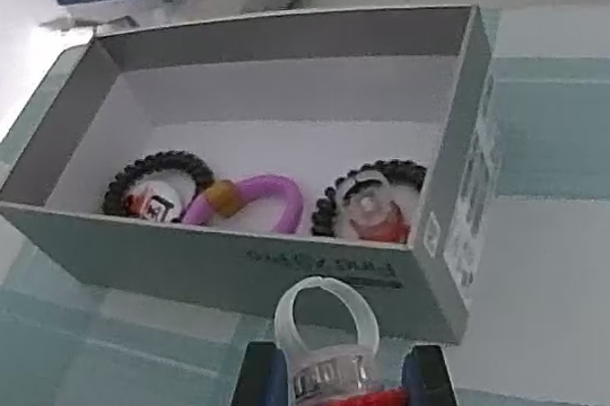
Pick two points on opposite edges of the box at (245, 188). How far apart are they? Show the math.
True size ≈ 11.5 cm
Edges: (226, 308), (273, 13)
Size in the image = √((273 - 226)² + (308 - 13)²) = 299 px
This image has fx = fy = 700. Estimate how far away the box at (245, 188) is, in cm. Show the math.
Depth = focal length × true size / size in the image = 700 × 11.5 / 299 = 26.9 cm
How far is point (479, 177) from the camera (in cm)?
23.9
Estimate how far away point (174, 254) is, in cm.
22.9
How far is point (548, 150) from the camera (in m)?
0.259
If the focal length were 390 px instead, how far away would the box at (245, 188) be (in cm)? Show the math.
Depth = focal length × true size / size in the image = 390 × 11.5 / 299 = 15.0 cm
